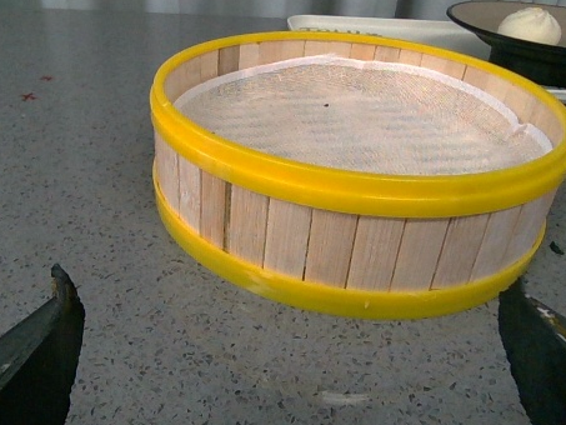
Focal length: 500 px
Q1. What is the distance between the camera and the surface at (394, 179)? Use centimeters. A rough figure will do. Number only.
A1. 19

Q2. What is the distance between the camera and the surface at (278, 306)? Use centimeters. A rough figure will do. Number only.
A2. 22

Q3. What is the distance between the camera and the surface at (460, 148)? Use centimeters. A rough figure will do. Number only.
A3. 30

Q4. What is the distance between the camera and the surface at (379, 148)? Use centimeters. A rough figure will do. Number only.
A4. 29

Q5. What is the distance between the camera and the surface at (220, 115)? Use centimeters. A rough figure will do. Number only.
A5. 31

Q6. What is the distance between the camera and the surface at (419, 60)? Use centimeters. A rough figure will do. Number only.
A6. 35

